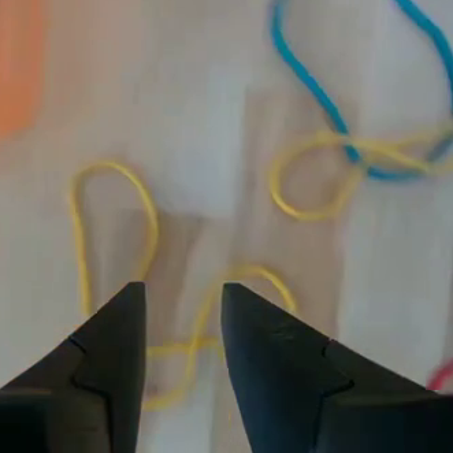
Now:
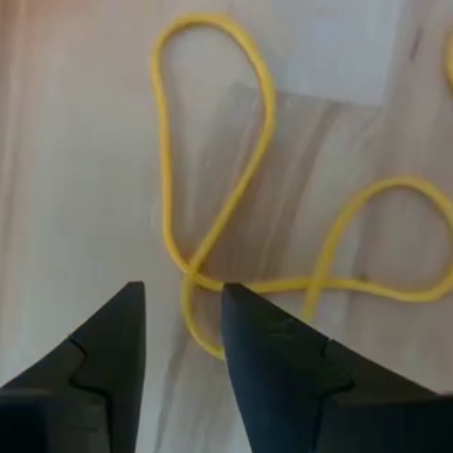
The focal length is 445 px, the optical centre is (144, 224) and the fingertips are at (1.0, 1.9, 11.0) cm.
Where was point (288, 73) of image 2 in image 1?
[166, 199]
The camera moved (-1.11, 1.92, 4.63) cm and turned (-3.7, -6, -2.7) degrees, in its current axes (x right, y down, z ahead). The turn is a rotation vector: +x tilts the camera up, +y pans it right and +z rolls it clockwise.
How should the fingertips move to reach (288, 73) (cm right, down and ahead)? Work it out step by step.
Match in image 1: (166, 199)
Lens distortion: small
Corrected for the turn = (166, 199) rotated by (3.7, 6, 2.7) degrees = (215, 172)
Disparity in y = 172 - 73 = 99 px
Pixels from centre = 172 - 224 = -52 px
Depth = (focal length * move down - pixels from centre * move ahead) / disparity = (445 * 1.92 - (-52) * 4.63) / 99 = (854.4 - (-240.76)) / 99 = 1095.16 / 99 = 11.1 cm
Right of the camera = (x - centre x) * depth / focal length = (288 - 144) * 11.1 / 445 = 3.6 cm
Down from the camera = (y - centre y) * depth / focal length = (73 - 224) * 11.1 / 445 = -3.8 cm
From the fingertips = (right, down, depth) - fingertips = (3.6, -3.8, 11.1) - (1.0, 1.9, 11.0) = (2.6, -5.7, 0.1) cm
Would closing now pinch that exact spot? no
